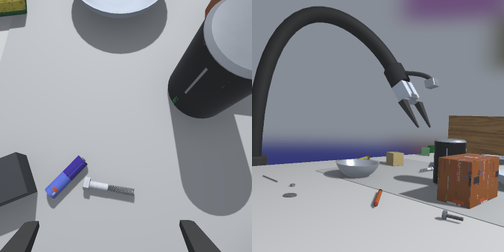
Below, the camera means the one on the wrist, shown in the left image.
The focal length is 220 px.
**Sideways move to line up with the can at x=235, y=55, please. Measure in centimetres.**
Right by 9.0cm.

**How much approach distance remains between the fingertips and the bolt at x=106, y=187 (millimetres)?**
108mm.

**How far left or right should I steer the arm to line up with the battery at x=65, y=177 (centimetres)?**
Left by 4.5cm.

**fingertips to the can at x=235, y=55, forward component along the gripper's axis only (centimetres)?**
7.7cm.

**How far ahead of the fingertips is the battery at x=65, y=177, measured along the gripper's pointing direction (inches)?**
4.3in.

